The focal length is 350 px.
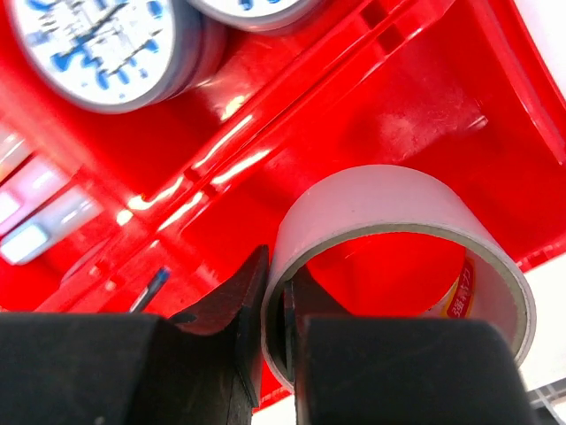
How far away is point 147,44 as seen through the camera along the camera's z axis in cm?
12.5

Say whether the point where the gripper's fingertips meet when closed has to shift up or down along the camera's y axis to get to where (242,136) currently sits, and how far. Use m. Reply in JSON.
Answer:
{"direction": "up", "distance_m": 0.046}

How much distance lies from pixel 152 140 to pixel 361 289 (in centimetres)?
13.9

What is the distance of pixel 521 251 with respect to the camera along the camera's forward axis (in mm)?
150

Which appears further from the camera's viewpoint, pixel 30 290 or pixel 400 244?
pixel 30 290

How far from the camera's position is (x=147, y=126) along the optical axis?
170 millimetres

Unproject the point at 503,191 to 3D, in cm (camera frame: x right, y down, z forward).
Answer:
(11.1, -1.0, 17.9)

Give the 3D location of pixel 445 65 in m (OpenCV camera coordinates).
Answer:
(0.081, -0.076, 0.181)

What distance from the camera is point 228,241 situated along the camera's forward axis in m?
0.168

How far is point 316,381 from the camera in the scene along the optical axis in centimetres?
3.0

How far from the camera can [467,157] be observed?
20.2 cm

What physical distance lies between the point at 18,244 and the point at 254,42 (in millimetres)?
208

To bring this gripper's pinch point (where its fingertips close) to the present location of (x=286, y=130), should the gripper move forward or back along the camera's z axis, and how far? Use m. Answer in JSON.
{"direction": "back", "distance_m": 0.020}

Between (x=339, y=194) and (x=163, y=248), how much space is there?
86 mm

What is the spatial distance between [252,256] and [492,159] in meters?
0.151

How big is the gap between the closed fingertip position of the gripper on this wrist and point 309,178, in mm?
79

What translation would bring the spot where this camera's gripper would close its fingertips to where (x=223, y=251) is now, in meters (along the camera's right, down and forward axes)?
(-0.026, 0.000, 0.015)

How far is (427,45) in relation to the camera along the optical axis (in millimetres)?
178

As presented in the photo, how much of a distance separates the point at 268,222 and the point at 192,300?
6.4 cm

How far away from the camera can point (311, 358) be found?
3.2cm

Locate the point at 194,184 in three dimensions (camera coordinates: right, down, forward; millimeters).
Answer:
(-39, -10, 140)

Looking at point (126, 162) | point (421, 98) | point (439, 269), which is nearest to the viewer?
point (126, 162)

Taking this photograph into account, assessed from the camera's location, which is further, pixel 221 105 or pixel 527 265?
pixel 221 105

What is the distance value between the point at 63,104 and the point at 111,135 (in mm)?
20

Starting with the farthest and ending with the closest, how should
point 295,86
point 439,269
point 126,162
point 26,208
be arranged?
point 26,208
point 439,269
point 126,162
point 295,86

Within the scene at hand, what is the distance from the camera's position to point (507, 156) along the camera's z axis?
185mm

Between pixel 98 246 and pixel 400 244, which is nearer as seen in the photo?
pixel 400 244
